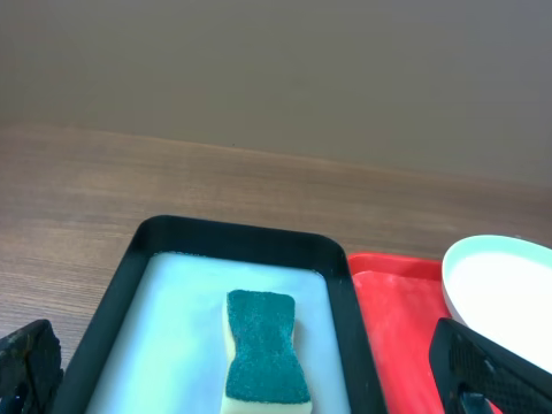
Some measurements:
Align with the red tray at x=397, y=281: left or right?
right

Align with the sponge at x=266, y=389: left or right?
right

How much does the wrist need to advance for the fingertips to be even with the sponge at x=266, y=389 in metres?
0.084 m

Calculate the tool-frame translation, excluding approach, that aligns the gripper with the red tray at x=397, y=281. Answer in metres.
right 0.150 m / down 0.155 m

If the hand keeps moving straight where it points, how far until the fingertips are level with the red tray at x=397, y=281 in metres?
0.229 m

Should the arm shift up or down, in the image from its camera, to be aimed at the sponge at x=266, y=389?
down

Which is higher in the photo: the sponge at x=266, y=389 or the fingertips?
the fingertips

